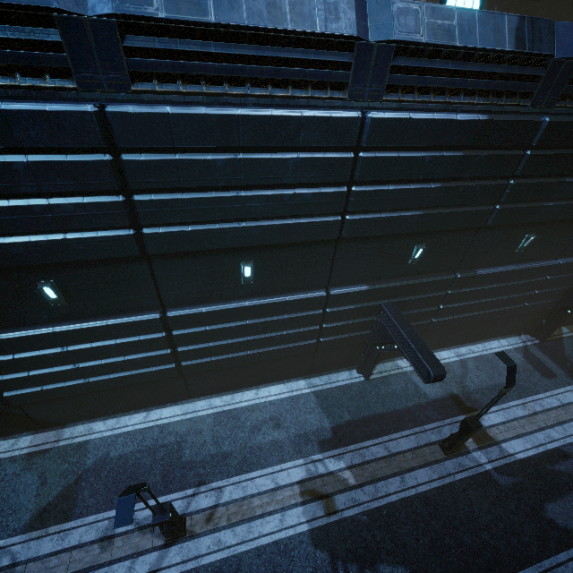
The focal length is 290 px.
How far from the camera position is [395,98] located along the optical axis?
7551mm

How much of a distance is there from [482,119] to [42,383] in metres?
16.5

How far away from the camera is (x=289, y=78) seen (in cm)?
668

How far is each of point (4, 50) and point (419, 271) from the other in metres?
13.2

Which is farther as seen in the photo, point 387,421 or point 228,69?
point 387,421

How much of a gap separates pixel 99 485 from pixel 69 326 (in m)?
6.49

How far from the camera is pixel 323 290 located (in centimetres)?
1111

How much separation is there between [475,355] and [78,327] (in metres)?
19.3

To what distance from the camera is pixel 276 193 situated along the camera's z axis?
7.93 meters

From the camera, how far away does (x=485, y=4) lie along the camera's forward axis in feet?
57.7

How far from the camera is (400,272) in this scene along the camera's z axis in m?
11.7

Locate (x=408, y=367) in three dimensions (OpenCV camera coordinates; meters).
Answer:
(6.72, 4.45, 15.74)

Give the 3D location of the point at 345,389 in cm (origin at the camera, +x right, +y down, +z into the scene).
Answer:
(297, 519, 1450)

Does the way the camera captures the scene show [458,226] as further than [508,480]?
No

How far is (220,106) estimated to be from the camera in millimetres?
6531

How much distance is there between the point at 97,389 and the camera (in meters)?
11.1

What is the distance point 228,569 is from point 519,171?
16.3 meters

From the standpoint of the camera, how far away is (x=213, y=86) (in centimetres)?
644

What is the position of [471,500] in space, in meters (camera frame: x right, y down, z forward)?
(7.20, 8.32, 11.16)

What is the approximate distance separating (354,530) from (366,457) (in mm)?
2591

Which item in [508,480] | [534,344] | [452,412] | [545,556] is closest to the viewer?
[545,556]

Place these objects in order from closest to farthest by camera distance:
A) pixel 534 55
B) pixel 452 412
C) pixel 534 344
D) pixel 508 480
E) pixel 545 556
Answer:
pixel 534 55 < pixel 545 556 < pixel 508 480 < pixel 452 412 < pixel 534 344
